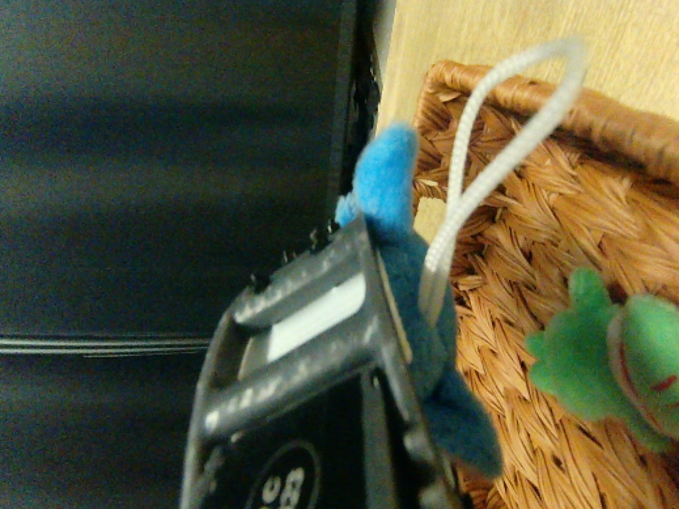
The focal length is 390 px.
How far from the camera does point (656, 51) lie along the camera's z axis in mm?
141

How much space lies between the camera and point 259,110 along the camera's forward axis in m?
0.48

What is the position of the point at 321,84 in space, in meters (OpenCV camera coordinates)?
(-0.020, -0.214, 0.472)

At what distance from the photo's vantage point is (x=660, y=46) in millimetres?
139

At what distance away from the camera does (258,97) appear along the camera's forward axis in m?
0.47

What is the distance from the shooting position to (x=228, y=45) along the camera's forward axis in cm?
44.2

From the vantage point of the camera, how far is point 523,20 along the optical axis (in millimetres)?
216

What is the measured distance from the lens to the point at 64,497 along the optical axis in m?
0.60

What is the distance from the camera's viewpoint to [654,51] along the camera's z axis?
14.1cm

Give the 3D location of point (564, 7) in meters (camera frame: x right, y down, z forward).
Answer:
(0.115, -0.125, 0.185)

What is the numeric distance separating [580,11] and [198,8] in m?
0.40

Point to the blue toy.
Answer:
(394, 186)
